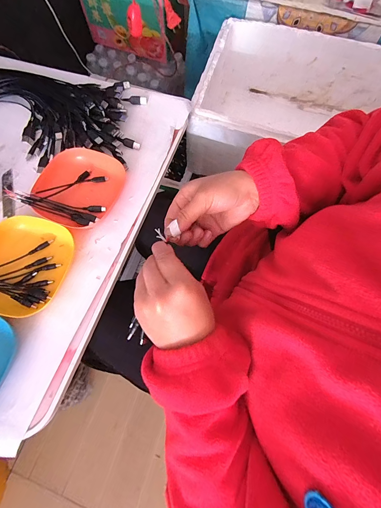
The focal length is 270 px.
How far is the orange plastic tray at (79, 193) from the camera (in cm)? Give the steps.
Edges: (42, 170), (115, 204)
Physical span: about 13.4 cm
Span in pixels = sqrt((115 - 42)^2 + (204 - 170)^2) = 81 px
Distance = focal length * physical span / span in pixels = 270 * 13.4 / 81 = 44.7 cm
